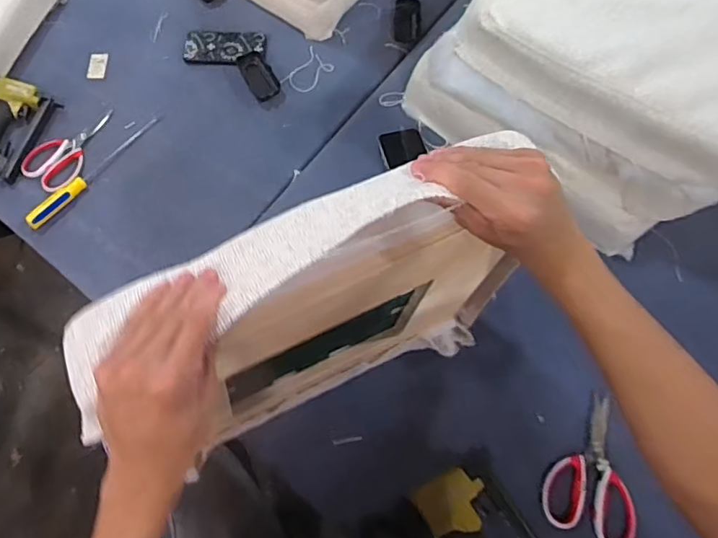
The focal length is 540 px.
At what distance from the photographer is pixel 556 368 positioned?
2.775ft

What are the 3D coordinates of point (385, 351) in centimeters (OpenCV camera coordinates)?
(3.1, 11.1, 78.4)

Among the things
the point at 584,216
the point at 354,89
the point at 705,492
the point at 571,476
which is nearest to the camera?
the point at 705,492

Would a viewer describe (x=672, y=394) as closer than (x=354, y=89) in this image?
Yes

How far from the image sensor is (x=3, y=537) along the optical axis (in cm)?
138.0

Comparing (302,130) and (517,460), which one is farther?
(302,130)

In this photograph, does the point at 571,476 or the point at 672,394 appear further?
the point at 571,476

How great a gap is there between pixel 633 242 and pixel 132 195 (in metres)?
0.82

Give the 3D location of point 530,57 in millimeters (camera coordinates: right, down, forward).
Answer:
(244, -312, 805)

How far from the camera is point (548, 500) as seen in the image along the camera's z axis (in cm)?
80.2

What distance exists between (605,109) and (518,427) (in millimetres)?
460

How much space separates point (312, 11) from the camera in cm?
101.5

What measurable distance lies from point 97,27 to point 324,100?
0.50 m

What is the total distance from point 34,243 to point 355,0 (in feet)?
2.66

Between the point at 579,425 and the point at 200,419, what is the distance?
63.6 cm

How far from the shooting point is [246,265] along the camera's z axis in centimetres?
39.3

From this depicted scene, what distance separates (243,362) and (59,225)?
0.56 metres

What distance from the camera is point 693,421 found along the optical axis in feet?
1.44

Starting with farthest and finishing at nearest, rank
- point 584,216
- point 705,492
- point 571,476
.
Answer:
1. point 584,216
2. point 571,476
3. point 705,492

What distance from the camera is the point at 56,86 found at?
92.7 centimetres

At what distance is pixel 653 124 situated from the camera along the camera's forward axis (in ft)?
2.56

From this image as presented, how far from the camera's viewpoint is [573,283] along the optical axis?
0.45m

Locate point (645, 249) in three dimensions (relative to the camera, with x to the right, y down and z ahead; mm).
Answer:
(443, -39, 945)
